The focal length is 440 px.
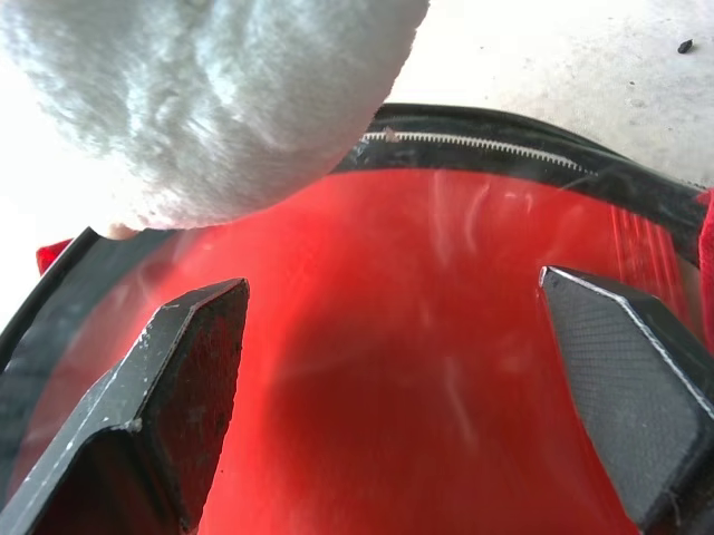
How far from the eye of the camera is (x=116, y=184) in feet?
0.252

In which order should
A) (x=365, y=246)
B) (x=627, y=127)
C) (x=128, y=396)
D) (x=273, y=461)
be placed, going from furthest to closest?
(x=627, y=127) > (x=365, y=246) > (x=273, y=461) > (x=128, y=396)

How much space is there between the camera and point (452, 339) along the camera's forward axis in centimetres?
10.5

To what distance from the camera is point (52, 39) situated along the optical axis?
62mm

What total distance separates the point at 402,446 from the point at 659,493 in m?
0.048

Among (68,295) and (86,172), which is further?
(68,295)

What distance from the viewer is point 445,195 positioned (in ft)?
0.408

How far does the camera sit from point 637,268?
0.105m

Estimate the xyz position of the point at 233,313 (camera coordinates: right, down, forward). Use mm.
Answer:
(-26, 9, 92)

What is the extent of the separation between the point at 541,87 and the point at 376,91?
12.4 cm

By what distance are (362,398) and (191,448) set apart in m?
0.044

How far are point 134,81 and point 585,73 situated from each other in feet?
0.533

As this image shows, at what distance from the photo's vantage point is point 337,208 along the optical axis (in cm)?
12.7

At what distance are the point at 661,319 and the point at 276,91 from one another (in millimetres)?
68

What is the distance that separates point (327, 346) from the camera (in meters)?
0.108

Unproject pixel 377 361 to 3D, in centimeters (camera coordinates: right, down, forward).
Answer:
(0.4, 2.2, 10.5)

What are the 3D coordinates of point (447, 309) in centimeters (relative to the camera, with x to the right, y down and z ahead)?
(2.2, 1.0, 10.9)

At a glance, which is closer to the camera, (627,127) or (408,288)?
(408,288)

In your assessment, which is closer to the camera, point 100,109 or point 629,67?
point 100,109

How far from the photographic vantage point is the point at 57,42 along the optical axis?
0.062 meters

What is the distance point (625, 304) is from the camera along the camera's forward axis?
71mm

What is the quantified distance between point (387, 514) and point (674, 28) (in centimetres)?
20.2

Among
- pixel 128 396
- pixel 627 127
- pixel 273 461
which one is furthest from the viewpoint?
pixel 627 127
